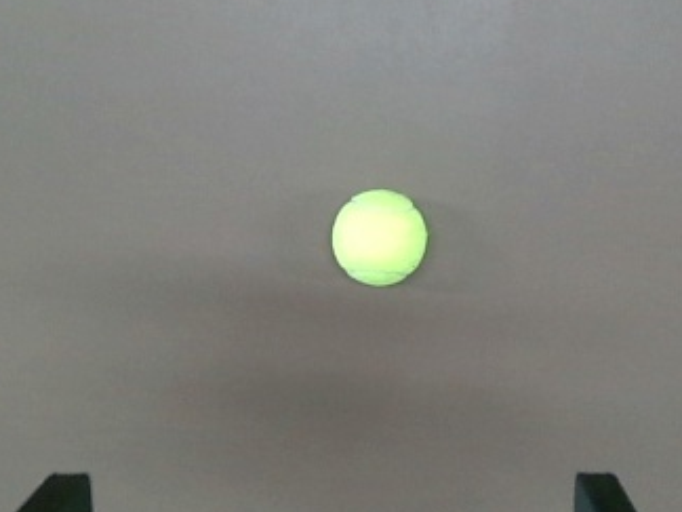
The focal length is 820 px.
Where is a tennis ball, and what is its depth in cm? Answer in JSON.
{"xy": [377, 237], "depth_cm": 54.9}
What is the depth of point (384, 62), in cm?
58.8
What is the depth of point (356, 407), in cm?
61.2
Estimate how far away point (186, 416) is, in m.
0.61
